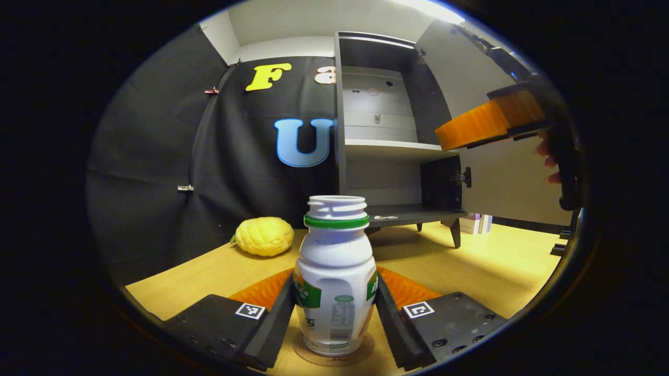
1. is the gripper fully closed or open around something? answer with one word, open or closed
open
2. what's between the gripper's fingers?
a white plastic bottle with no cap
3. From the camera's point of view, is the point at (343, 77) or the point at (215, 267) farther away?
The point at (343, 77)
4. I'd like to know which is nearer the camera: the bottle at (334, 277) or the point at (221, 197).
The bottle at (334, 277)
5. For this image, determine the depth of the point at (308, 274). (Unit: meters) No need to be exact.
0.09 m
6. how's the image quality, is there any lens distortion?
yes, strong fisheye distortion
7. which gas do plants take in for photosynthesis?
carbon dioxide
8. Give the depth of the point at (360, 237) relative to the camera. (Unit: meters) No need to be exact.
0.10 m
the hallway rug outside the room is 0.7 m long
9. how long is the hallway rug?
0.7 m
